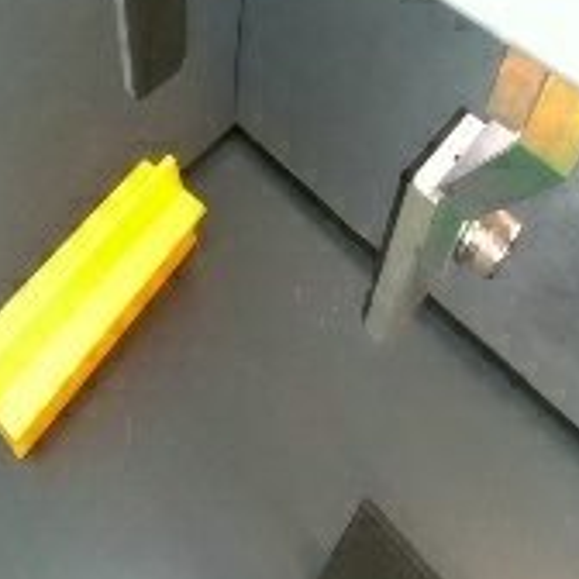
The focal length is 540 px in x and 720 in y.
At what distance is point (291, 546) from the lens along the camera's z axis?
277 mm

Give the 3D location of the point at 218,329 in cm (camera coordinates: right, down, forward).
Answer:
(-4.4, 1.8, 33.2)

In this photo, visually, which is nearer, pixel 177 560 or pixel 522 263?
pixel 177 560

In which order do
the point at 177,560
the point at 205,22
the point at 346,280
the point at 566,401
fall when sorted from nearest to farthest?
the point at 177,560, the point at 566,401, the point at 346,280, the point at 205,22

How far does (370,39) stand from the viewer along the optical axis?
0.364 m

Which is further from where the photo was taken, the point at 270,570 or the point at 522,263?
the point at 522,263

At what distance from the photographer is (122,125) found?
349 millimetres

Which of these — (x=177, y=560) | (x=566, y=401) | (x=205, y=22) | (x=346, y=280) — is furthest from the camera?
(x=205, y=22)

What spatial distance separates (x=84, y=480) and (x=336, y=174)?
218mm

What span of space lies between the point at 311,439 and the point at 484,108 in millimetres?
180

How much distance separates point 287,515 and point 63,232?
18.8cm

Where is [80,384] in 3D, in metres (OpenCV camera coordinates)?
(-0.120, 0.041, 0.298)

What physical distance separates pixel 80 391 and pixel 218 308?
0.092m

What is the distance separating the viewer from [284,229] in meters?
0.374

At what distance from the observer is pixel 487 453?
1.032 feet

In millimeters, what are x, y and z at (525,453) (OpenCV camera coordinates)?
(130, 68, 317)

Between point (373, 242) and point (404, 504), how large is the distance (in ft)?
0.422

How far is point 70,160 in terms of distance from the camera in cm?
32.8

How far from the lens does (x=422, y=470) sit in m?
0.305

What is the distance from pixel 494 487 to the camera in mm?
306

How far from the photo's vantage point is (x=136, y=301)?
1.055 feet

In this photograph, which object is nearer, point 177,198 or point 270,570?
point 270,570

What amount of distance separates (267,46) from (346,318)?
164mm
